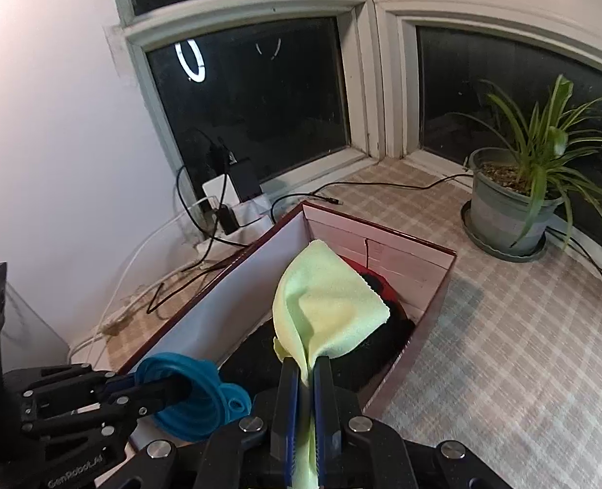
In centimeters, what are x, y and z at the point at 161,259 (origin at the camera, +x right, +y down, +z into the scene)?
(-22.2, 1.9, 44.1)

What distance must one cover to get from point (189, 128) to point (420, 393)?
47.8cm

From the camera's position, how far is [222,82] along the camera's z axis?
1.383 ft

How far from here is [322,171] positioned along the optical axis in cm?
59.4

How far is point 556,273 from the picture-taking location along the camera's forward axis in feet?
1.084

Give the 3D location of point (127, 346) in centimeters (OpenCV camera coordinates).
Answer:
(-25.3, 13.8, 36.0)

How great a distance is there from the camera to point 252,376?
8.62 inches

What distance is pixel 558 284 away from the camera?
1.037 feet

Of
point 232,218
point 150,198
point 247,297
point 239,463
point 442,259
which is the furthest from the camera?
point 232,218

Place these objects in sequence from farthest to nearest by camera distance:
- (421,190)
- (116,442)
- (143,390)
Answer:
(421,190) > (143,390) > (116,442)

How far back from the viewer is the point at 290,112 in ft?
1.740

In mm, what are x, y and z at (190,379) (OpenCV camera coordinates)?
(-66, 78, 154)

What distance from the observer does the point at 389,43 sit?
1.513 feet

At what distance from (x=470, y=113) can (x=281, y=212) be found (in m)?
0.412

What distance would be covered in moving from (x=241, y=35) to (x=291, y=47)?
10.1 centimetres

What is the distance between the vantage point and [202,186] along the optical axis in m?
0.454

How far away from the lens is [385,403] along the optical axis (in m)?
0.226

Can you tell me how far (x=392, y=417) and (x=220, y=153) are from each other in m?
0.450

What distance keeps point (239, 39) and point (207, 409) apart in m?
0.501

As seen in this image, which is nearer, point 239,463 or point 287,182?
point 239,463

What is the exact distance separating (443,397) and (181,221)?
42.4 cm

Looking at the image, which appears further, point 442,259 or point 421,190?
point 421,190
